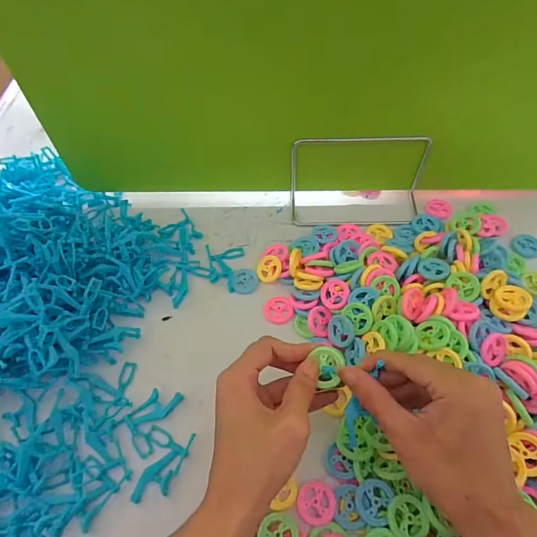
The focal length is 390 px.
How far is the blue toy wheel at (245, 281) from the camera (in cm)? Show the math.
Edges: (232, 282), (258, 282)
Real span ≈ 2.8 cm
Span in the image = 258 - 232 = 26 px
Depth = focal length * real span / span in the image = 390 * 2.8 / 26 = 42.0 cm
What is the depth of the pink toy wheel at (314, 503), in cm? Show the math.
Edges: (315, 480), (315, 526)
Real span ≈ 3.5 cm
Span in the image = 526 - 480 = 46 px
Depth = focal length * real span / span in the image = 390 * 3.5 / 46 = 29.7 cm
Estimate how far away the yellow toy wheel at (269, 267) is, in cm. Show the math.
Edges: (269, 255), (269, 283)
Real span ≈ 3.0 cm
Span in the image = 283 - 255 = 28 px
Depth = focal length * real span / span in the image = 390 * 3.0 / 28 = 41.8 cm
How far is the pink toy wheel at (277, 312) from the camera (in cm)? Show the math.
Edges: (263, 310), (294, 310)
Real span ≈ 3.1 cm
Span in the image = 294 - 263 = 31 px
Depth = focal length * real span / span in the image = 390 * 3.1 / 31 = 39.0 cm
